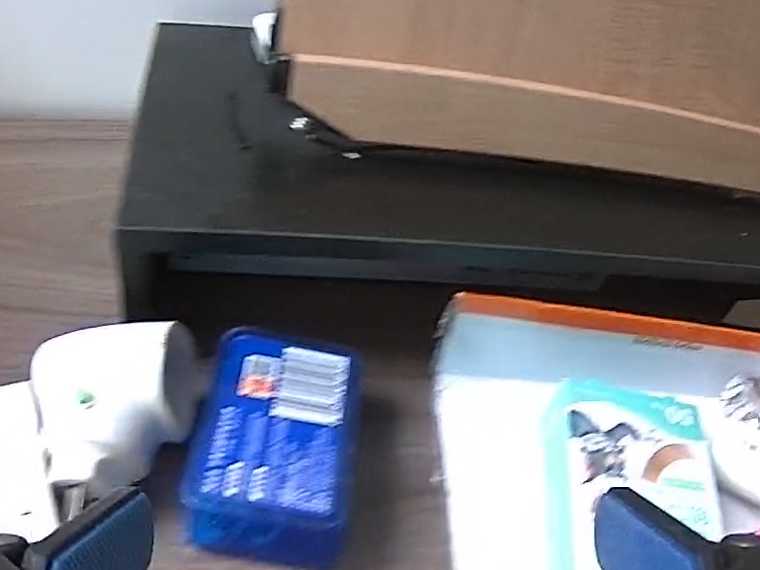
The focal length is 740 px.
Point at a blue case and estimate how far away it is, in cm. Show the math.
Location: (267, 480)
Edge pixels: (195, 433), (352, 463)
Span in the image = √((352 − 195)² + (463 − 433)²) = 160 px
True span ≈ 5.9 cm
Distance from the camera = focal length × true span / span in the image = 740 × 5.9 / 160 = 27.3 cm
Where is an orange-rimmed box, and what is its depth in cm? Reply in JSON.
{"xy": [508, 355], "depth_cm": 33.7}
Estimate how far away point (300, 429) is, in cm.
27.4
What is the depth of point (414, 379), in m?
0.346
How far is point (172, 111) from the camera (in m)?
0.328
